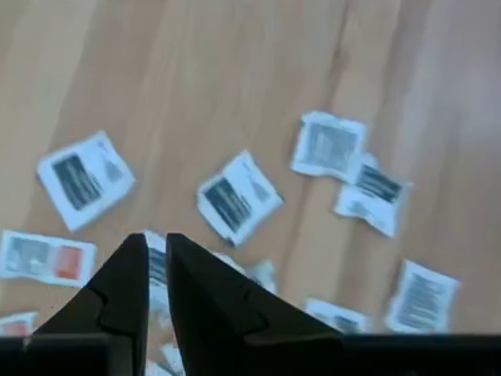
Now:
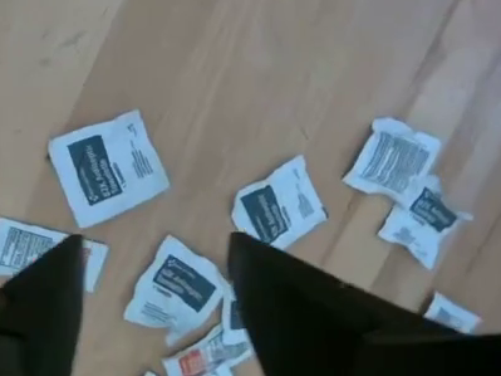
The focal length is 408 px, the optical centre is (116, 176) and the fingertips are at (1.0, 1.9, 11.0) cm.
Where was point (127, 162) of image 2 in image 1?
[101, 172]
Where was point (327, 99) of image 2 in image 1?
[257, 104]
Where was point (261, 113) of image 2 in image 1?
[205, 121]
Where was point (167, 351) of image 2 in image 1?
[163, 338]
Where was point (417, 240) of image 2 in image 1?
[371, 212]
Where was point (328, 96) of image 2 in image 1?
[258, 101]
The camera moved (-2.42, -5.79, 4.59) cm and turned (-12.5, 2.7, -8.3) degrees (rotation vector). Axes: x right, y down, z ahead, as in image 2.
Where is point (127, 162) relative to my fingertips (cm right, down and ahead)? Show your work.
Match in image 1: (101, 172)
Lens distortion: small
With the camera's turn undone = (101, 172) rotated by (12.5, -2.7, 8.3) degrees = (88, 78)
Parallax in y = 78 − 162 = -84 px
Pixels from centre = 78 − 176 = -98 px
Depth = (focal length × move down − pixels from centre × move ahead) / parallax = (408 × (-5.79) − (-98) × 4.59) / (-84) = (-2362.32 − (-449.82)) / (-84) = -1912.5 / (-84) = 22.8 cm
Right of the camera = (x − centre x) × depth / focal length = (127 − 116) × 22.8 / 408 = 0.6 cm
Down from the camera = (y − centre y) × depth / focal length = (162 − 176) × 22.8 / 408 = -0.8 cm
From the fingertips = (right, down, depth) − fingertips = (0.6, -0.8, 22.8) − (1.0, 1.9, 11.0) = (-0.4, -2.7, 11.8) cm
If I closed now, would that point be between the fingertips? no
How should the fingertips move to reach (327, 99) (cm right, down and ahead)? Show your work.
Match in image 1: (257, 104)
Lens distortion: small
With the camera's turn undone = (257, 104) rotated by (12.5, -2.7, 8.3) degrees = (259, 31)
Parallax in x = 259 − 327 = -68 px
Pixels from centre = 259 − 116 = 143 px
Depth = (focal length × move right − pixels from centre × move ahead) / parallax = (408 × (-2.42) − 143 × 4.59) / (-68) = (-987.36 − 656.37) / (-68) = -1643.73 / (-68) = 24.2 cm
Right of the camera = (x − centre x) × depth / focal length = (327 − 116) × 24.2 / 408 = 12.5 cm
Down from the camera = (y − centre y) × depth / focal length = (99 − 176) × 24.2 / 408 = -4.6 cm
From the fingertips = (right, down, depth) − fingertips = (12.5, -4.6, 24.2) − (1.0, 1.9, 11.0) = (11.5, -6.5, 13.2) cm
If I closed now, would that point be between the fingertips? no
